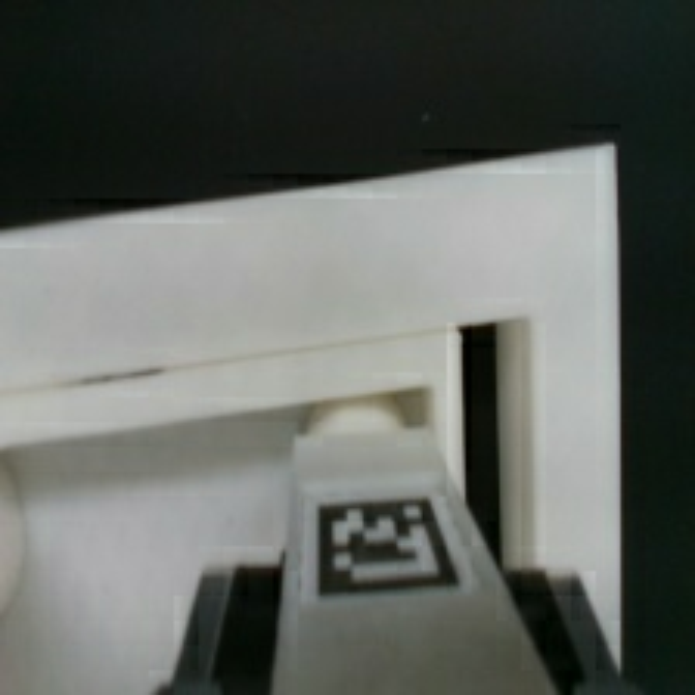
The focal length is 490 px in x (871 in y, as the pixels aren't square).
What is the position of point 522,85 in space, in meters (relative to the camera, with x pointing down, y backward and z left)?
(-0.039, -0.132, -0.046)

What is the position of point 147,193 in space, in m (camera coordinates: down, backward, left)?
(-0.023, -0.134, 0.056)

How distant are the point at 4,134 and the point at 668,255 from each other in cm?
18.3

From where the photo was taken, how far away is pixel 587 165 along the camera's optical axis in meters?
0.105

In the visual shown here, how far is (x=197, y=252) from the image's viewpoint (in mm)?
108

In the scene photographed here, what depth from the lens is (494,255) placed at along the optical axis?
0.107 meters

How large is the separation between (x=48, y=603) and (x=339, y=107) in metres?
0.115

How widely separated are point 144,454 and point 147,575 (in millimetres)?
20

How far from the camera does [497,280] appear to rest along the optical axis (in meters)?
0.107

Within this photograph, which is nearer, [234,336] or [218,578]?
[218,578]

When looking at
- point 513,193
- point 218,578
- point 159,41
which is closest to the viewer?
point 218,578

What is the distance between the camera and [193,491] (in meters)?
0.139

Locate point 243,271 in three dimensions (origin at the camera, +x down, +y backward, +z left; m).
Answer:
(-0.009, -0.108, 0.024)

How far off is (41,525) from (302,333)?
0.088m

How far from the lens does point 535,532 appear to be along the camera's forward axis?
0.367ft

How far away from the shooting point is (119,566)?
0.462ft

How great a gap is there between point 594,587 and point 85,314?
12.0 cm

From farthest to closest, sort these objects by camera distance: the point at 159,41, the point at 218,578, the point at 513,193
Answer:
the point at 159,41
the point at 513,193
the point at 218,578

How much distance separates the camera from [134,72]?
132mm

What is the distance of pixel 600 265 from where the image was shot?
0.350ft

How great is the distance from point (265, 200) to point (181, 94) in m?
0.043

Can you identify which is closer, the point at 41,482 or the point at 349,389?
the point at 349,389

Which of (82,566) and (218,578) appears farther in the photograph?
(82,566)
